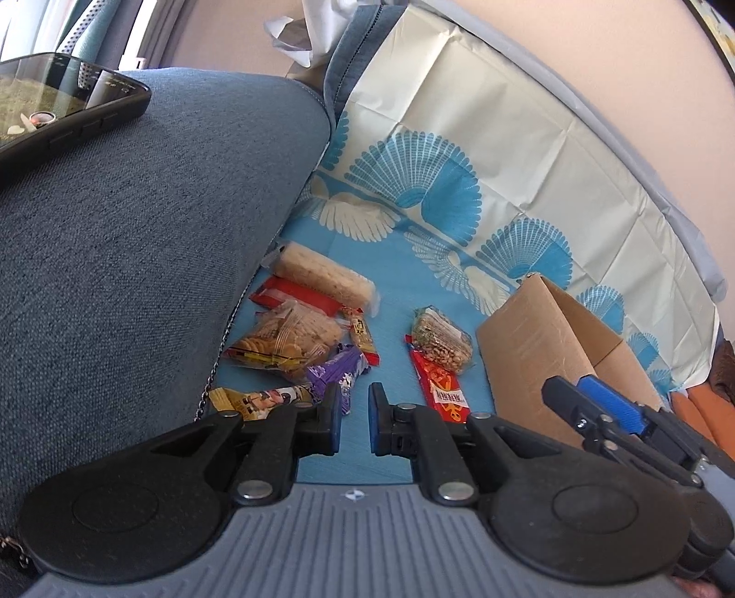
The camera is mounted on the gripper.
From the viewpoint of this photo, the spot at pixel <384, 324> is 38.4 cm away.
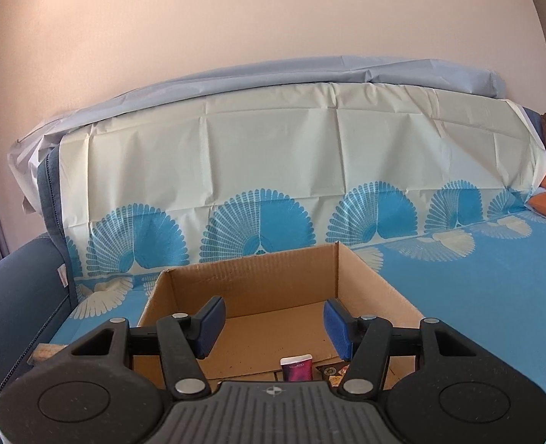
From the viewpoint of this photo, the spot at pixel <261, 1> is 69.9 cm away.
